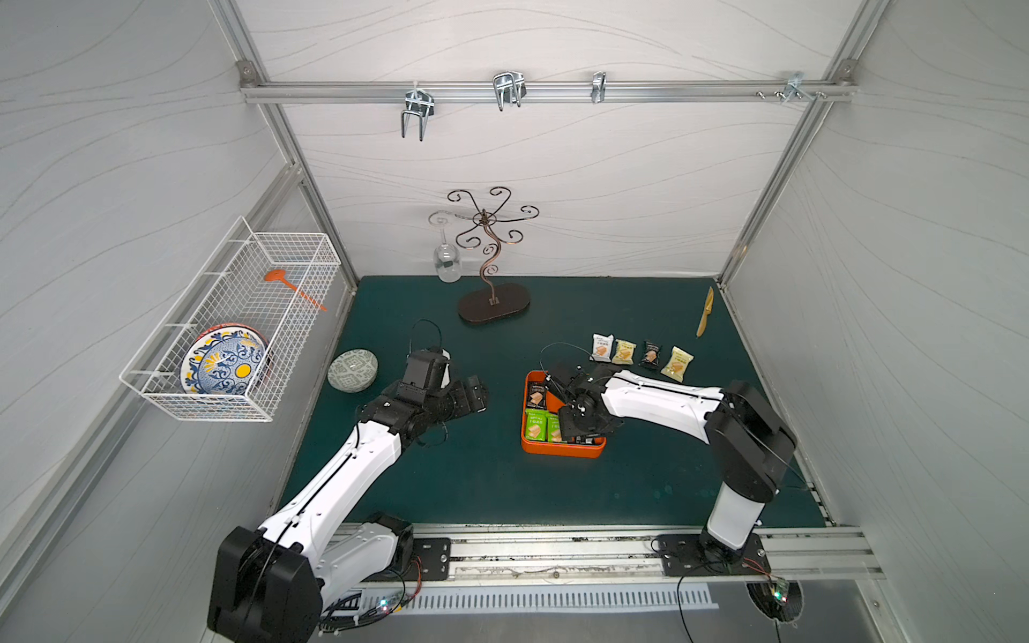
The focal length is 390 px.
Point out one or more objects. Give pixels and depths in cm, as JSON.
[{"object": "brown metal glass stand", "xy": [487, 306], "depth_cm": 114.9}, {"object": "aluminium base rail", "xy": [643, 554], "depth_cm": 76.4}, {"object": "metal single hook", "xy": [598, 91], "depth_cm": 79.8}, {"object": "blue yellow painted plate", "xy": [226, 359], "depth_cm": 63.3}, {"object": "wooden knife", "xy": [701, 328], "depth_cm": 111.8}, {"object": "green patterned ceramic bowl", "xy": [352, 371], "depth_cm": 100.2}]
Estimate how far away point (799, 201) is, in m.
0.948
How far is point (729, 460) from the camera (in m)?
0.476
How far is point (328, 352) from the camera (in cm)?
112.2
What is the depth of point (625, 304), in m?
1.171
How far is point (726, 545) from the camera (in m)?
0.633
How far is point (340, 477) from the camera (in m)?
0.479
